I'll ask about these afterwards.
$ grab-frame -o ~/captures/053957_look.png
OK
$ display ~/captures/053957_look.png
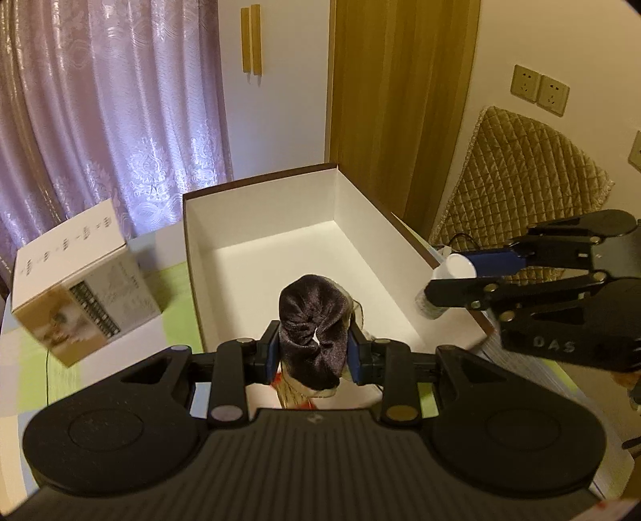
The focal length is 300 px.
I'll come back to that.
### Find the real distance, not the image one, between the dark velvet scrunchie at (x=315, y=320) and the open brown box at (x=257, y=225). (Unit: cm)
36.2 cm

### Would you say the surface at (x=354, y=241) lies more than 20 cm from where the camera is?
yes

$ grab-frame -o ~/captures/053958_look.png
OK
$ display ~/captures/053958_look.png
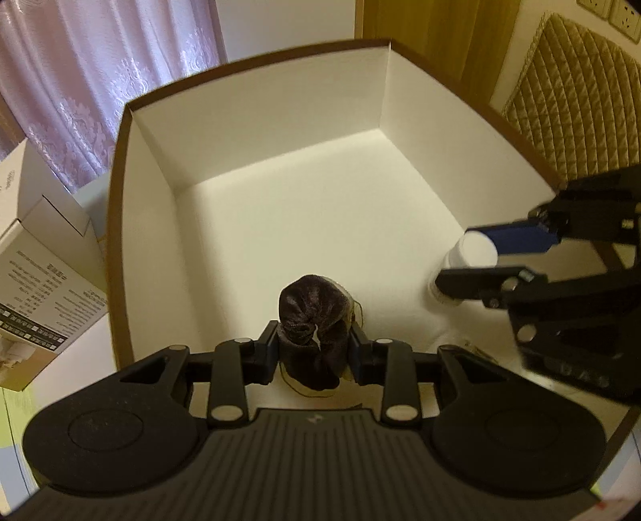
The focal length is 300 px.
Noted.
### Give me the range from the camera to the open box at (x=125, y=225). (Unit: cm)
13.7 cm

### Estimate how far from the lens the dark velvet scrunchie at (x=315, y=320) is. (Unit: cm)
13.4 cm

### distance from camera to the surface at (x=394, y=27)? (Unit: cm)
35.7 cm

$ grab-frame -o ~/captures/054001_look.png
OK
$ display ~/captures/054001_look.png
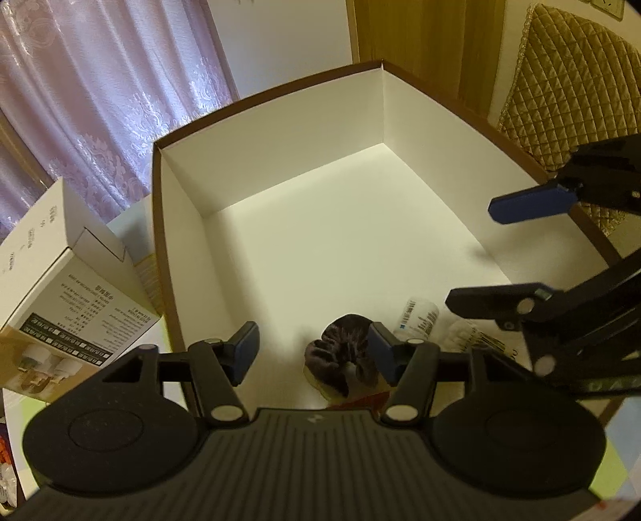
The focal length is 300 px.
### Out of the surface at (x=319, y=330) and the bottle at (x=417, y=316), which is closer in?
the bottle at (x=417, y=316)

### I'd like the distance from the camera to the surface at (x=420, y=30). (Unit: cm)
40.3 cm

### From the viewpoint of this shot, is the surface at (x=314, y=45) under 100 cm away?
yes

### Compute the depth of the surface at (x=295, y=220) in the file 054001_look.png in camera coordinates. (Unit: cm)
30.8 cm

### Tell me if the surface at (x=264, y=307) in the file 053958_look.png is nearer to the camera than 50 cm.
yes

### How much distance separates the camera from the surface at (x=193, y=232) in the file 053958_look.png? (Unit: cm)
25.7 cm

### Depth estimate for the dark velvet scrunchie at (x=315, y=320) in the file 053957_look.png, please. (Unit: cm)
13.2 cm

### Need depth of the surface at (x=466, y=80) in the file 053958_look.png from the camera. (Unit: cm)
55.1 cm

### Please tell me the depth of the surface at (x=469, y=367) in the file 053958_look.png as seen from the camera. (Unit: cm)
8.1 cm

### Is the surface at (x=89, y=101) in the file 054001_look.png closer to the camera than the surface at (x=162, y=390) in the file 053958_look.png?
no

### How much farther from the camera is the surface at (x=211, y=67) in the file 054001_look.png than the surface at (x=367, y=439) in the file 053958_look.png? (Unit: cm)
92.4 cm

